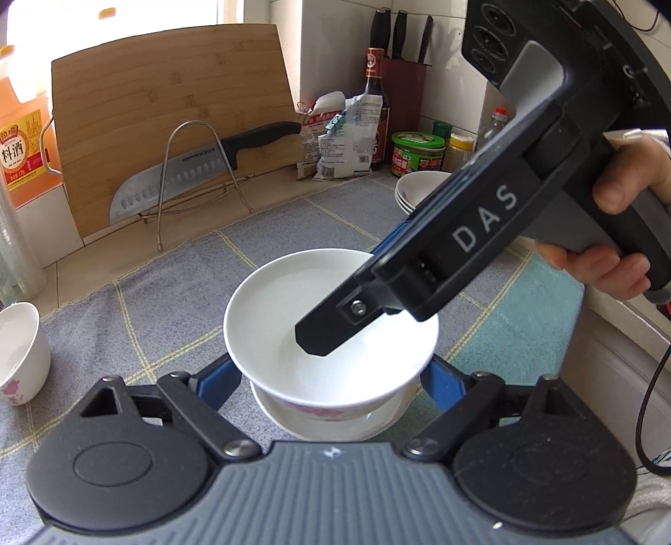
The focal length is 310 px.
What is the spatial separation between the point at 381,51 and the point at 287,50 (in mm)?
182

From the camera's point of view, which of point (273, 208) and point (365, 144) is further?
point (365, 144)

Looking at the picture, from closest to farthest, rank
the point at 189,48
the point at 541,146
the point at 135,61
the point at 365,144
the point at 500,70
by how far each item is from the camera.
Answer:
the point at 541,146 < the point at 500,70 < the point at 135,61 < the point at 189,48 < the point at 365,144

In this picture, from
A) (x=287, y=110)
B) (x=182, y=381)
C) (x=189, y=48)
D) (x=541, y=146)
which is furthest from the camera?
(x=287, y=110)

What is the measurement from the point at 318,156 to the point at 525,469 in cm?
55.6

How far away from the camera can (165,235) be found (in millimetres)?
388

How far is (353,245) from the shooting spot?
386 mm

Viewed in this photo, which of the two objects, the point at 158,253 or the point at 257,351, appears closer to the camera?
the point at 257,351

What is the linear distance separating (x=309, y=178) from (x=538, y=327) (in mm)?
438

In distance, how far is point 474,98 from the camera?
501 millimetres

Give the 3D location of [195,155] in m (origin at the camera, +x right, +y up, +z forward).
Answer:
(-0.177, 0.163, 0.354)

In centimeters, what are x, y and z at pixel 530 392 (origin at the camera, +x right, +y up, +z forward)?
(6.6, -3.7, 8.4)

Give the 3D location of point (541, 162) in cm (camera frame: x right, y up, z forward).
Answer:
(5.9, 3.4, 6.9)

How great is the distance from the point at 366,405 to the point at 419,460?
0.053 metres

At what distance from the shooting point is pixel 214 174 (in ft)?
1.262

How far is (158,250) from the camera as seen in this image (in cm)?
36.4

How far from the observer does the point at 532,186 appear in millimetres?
69

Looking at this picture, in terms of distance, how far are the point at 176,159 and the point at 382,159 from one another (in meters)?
0.396

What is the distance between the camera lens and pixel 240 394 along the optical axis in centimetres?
22.8

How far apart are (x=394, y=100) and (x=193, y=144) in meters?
0.398

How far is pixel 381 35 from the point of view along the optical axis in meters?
0.468

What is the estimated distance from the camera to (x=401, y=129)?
0.584 meters

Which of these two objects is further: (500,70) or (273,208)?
(273,208)
